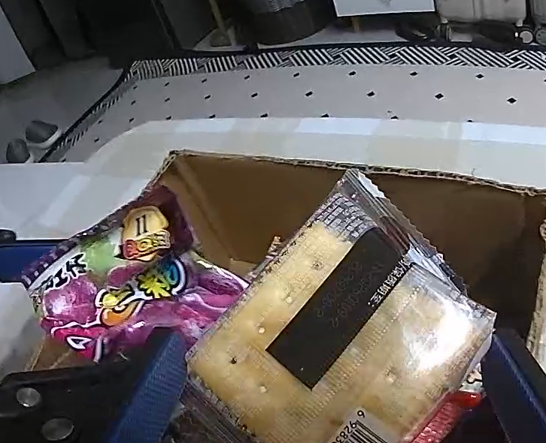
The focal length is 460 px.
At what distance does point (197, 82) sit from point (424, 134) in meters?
1.573

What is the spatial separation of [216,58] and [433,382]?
77.61 inches

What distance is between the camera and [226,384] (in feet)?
0.426

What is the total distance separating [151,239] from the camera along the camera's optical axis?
7.34 inches

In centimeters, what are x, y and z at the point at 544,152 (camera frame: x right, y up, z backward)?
(21.6, 5.5, -32.0)

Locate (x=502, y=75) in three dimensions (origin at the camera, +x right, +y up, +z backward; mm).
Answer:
(695, 453, -1242)

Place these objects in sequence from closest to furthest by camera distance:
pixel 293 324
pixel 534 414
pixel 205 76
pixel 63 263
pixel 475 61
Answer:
1. pixel 534 414
2. pixel 293 324
3. pixel 63 263
4. pixel 475 61
5. pixel 205 76

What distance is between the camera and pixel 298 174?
238mm

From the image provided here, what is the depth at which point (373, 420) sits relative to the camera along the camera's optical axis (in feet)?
0.378

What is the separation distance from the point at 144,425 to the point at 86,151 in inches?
73.28

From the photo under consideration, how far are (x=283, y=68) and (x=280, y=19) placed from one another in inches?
10.54

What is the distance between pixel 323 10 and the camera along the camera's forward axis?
5.816 feet

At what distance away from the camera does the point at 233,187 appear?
0.886ft

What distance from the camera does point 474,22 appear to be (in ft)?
4.696

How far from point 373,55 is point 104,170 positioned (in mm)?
1256

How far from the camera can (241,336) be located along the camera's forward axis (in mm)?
133

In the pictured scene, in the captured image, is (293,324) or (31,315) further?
(31,315)

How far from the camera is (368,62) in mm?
1500

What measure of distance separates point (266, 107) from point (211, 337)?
1440 mm

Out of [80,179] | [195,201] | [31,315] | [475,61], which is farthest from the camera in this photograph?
[475,61]

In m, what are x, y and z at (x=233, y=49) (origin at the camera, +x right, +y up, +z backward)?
(-0.185, 0.746, -1.917)

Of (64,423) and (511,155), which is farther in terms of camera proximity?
(511,155)
